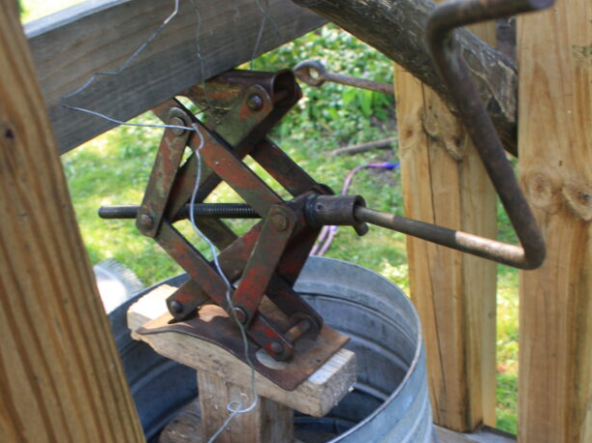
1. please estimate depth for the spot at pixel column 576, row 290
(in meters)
About 1.550 meters
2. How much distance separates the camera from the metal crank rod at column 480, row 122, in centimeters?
About 90.8 centimeters
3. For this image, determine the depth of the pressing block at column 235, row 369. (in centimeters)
About 131.7 centimeters
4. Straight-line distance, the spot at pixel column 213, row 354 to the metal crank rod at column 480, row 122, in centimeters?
About 50.0 centimeters
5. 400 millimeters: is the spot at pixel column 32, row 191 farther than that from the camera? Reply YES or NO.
YES
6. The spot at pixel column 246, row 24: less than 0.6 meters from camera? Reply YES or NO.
NO
